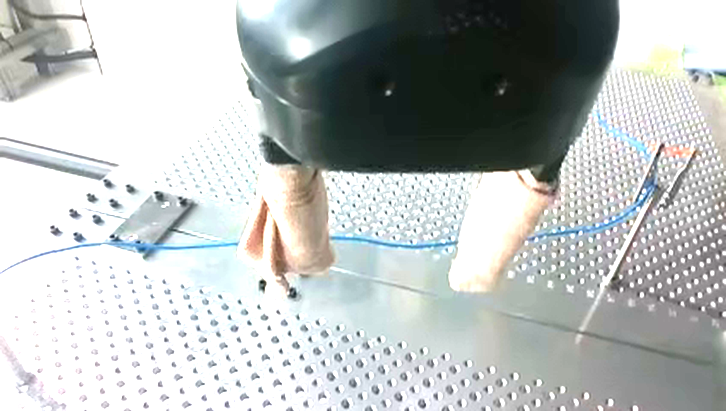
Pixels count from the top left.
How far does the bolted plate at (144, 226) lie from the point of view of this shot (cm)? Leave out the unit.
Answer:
56.5
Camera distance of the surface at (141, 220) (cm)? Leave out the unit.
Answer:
57.3
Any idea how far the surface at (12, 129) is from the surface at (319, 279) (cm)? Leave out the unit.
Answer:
190.2
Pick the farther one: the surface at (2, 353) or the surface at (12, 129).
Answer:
surface at (12, 129)
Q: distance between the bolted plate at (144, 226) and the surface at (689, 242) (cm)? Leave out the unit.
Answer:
61.4
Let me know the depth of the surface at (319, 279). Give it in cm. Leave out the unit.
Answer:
52.7
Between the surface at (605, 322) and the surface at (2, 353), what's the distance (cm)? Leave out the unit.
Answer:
52.1
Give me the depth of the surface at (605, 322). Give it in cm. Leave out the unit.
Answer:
50.6
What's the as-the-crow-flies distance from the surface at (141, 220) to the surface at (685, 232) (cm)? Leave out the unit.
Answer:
62.6
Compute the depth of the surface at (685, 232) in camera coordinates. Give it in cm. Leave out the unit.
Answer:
61.8
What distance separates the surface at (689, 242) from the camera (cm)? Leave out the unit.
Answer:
60.3
